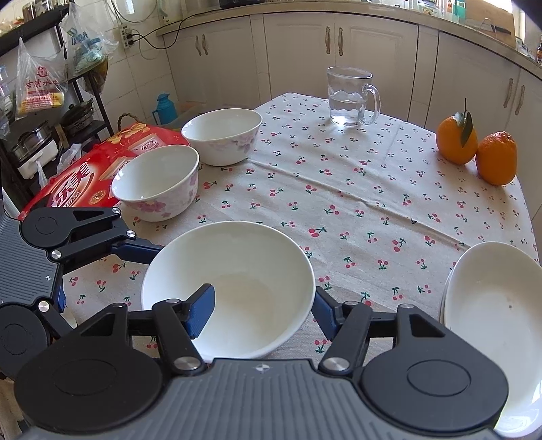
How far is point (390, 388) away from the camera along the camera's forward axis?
45 mm

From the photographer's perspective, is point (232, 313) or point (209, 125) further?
point (209, 125)

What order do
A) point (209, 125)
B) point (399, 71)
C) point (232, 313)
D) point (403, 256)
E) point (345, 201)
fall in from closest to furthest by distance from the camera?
1. point (232, 313)
2. point (403, 256)
3. point (345, 201)
4. point (209, 125)
5. point (399, 71)

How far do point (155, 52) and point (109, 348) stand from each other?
1.915 metres

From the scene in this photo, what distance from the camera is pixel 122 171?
0.273 m

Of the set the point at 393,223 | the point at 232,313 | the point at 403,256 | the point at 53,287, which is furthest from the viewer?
the point at 393,223

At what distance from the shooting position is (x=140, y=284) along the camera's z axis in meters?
0.224

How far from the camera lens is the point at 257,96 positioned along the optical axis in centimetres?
131.7

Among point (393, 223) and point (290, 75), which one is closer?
point (393, 223)

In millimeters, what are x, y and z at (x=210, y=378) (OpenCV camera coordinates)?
(-12, 33, 49)

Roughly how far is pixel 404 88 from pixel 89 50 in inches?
54.61

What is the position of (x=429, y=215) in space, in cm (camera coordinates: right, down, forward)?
(19.8, -2.1, 25.2)

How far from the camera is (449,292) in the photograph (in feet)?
0.476

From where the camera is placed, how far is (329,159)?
334mm

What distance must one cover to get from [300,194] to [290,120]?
208mm

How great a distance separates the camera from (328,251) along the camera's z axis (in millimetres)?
232

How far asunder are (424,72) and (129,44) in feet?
5.387

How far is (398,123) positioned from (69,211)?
521 mm

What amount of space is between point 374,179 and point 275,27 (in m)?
1.133

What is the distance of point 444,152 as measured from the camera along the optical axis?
317mm

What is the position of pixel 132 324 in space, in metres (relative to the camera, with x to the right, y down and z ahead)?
(-0.052, 0.036, 0.086)

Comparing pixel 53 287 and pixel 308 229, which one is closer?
pixel 53 287

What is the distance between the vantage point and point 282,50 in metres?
1.020
